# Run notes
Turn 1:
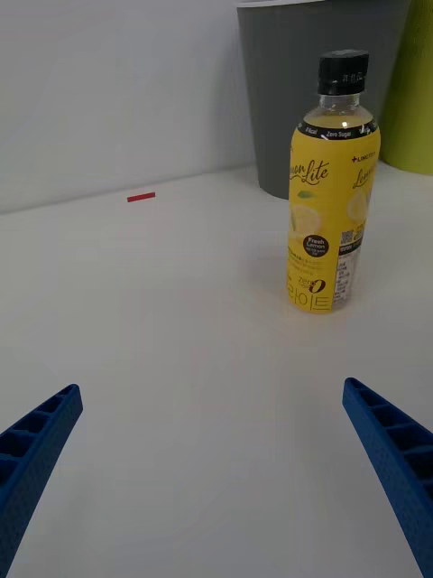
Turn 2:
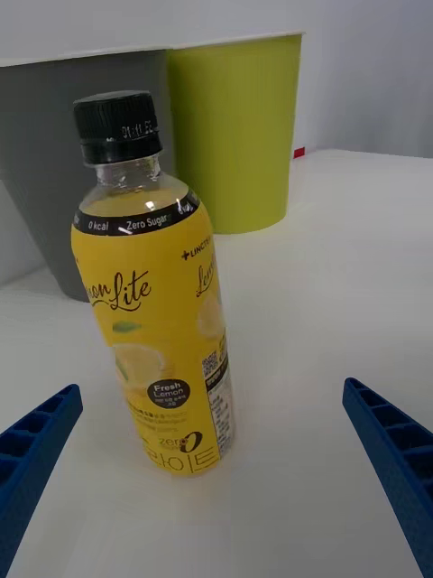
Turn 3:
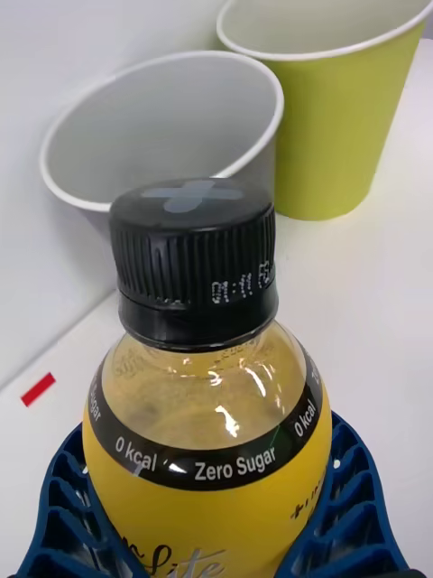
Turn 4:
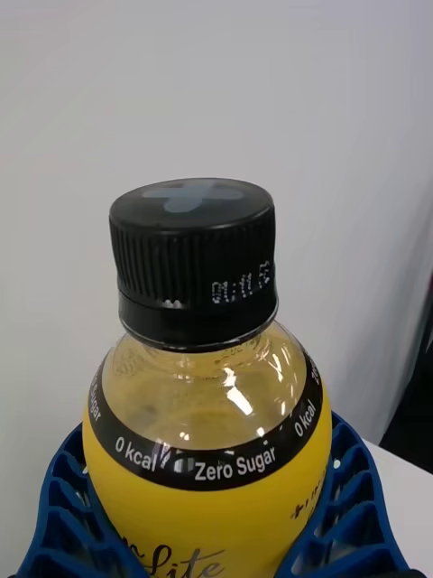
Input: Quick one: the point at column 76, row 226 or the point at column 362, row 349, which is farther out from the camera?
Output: point at column 362, row 349
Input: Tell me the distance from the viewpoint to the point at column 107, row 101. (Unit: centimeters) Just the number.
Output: 26.1
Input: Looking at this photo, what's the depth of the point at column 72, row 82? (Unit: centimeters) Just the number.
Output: 24.3
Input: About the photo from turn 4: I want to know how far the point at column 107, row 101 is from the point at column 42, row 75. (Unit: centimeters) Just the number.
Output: 4.8
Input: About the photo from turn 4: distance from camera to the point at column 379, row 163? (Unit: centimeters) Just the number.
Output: 53.9
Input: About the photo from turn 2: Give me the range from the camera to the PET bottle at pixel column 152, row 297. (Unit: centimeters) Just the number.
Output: 14.4
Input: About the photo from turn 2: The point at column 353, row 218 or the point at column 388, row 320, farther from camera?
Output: point at column 353, row 218
